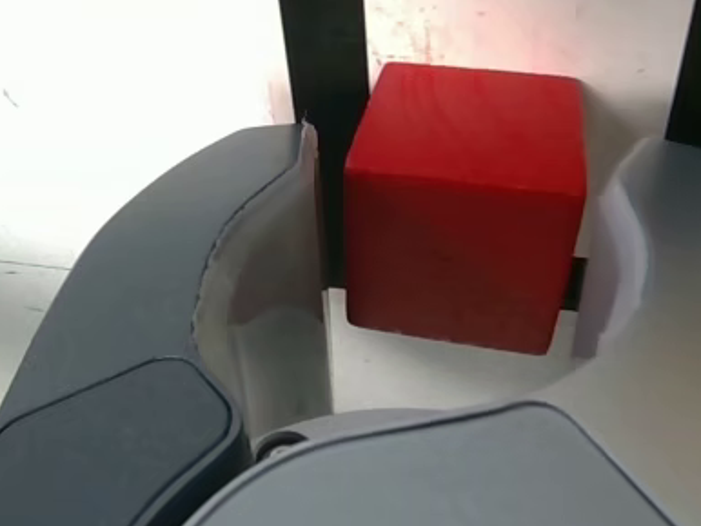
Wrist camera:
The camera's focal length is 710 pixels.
Q: How far away from the viewer does the red cube @ column 464, row 205 sit?
A: 12.0 centimetres
Q: Please give distance of point column 351, row 86 from the red cube @ column 464, row 205.
A: 4.8 centimetres
Q: From the camera's point of view, is point column 351, row 86 or point column 375, row 379 farther away?
A: point column 375, row 379
Q: Quick one: depth of point column 146, row 390?
A: 7.4 centimetres
Q: What's the distance from my viewpoint to point column 62, row 521?
A: 6.5 centimetres
Q: What is the direct line distance between point column 335, row 136 and point column 592, row 162?
A: 5.7 centimetres
